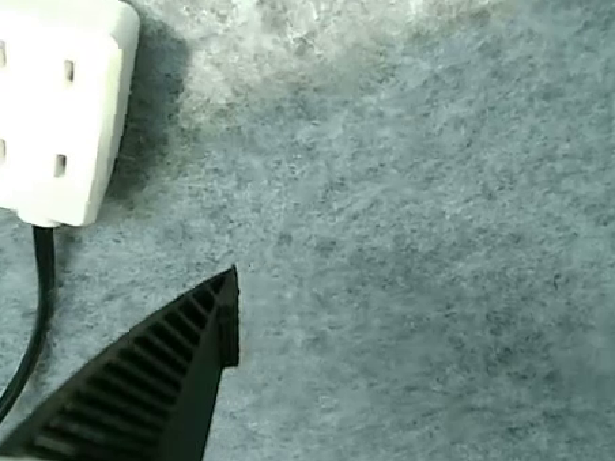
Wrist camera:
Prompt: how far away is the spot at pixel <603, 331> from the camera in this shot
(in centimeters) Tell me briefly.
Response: Somewhere near 18.2 centimetres.

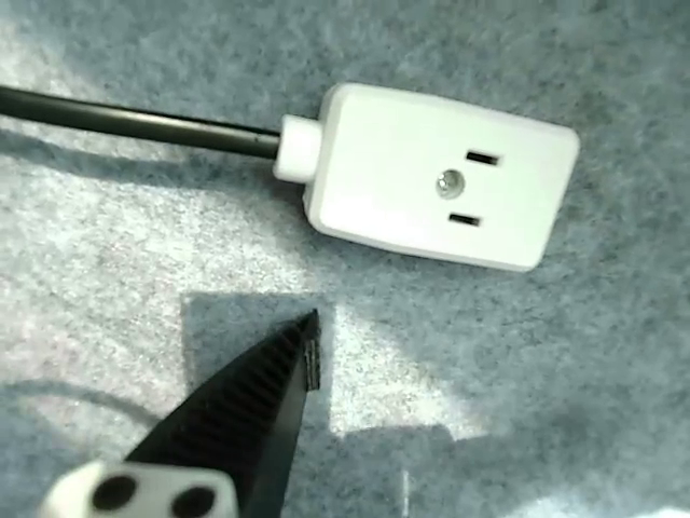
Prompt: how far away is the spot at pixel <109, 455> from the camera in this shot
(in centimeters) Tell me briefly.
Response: Somewhere near 13.0 centimetres.

